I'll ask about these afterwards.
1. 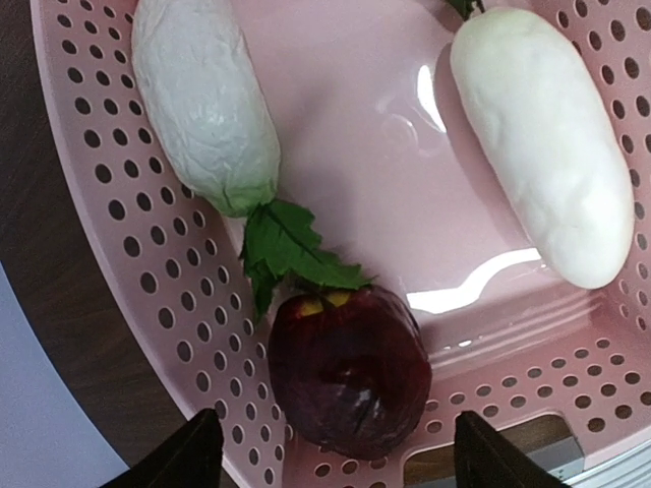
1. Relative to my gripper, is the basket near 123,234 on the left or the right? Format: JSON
{"estimate": "left"}
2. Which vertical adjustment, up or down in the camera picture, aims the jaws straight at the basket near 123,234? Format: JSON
{"estimate": "up"}
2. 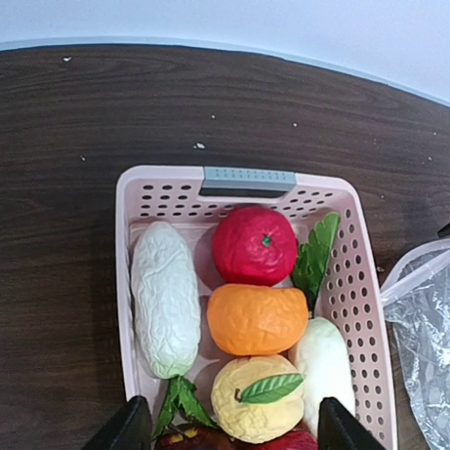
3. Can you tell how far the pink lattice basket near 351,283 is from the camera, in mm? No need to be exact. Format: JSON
{"estimate_mm": 287}
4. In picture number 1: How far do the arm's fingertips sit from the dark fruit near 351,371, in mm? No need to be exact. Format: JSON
{"estimate_mm": 31}
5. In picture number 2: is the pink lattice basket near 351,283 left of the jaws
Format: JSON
{"estimate": false}
